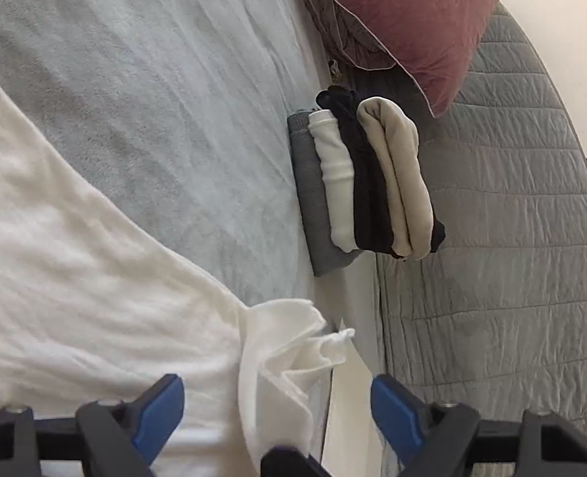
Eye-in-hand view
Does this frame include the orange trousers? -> No.
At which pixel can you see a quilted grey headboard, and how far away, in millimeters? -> [510, 250], 878 mm
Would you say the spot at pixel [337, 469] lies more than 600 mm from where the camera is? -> No.
